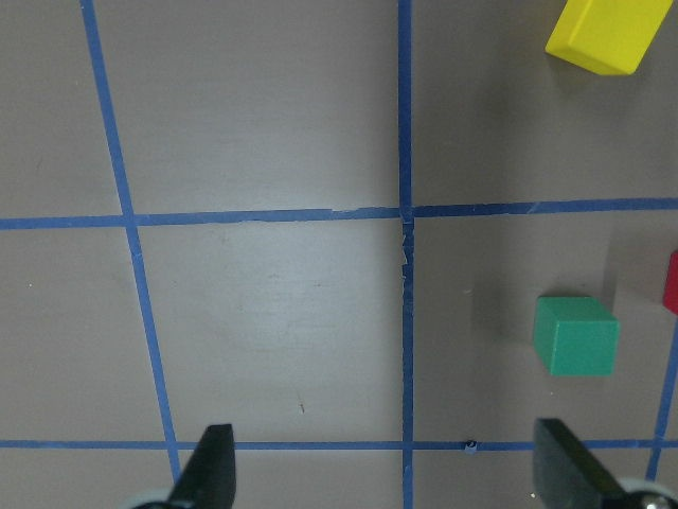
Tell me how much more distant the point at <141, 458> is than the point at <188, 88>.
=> The point at <141, 458> sits 0.123 m further back.
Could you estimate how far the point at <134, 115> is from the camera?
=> The camera is 0.399 m from the point at <134, 115>.
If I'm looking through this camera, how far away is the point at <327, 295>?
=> The camera is 0.441 m from the point at <327, 295>.
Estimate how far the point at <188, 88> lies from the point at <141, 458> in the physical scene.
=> Straight line: 0.376 m.
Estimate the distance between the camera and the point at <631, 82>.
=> The camera is 0.371 m from the point at <631, 82>.
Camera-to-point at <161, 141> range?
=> Depth: 0.405 m.
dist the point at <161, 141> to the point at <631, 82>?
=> About 0.372 m, straight-line.
